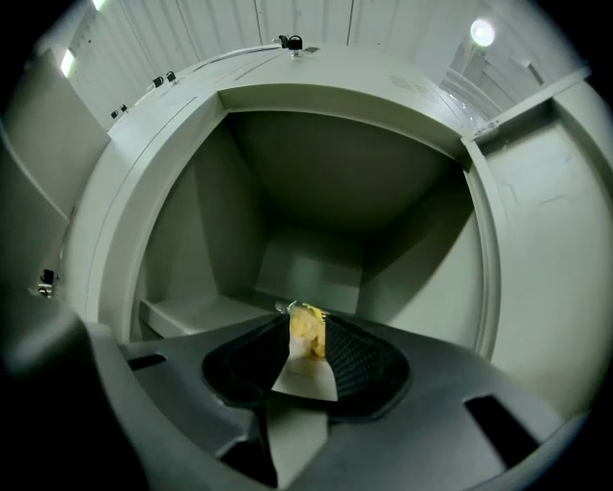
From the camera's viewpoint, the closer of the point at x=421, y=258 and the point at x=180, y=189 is the point at x=180, y=189.
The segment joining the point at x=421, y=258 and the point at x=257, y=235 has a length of 35.9 centimetres.
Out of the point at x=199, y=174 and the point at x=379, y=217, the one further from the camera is the point at x=379, y=217.
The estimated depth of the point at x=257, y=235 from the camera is 37.2 centimetres.
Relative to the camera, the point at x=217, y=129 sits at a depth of 12.9 centimetres.
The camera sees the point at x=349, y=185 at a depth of 20.1 centimetres.
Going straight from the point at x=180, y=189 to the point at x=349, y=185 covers 21.3 centimetres.
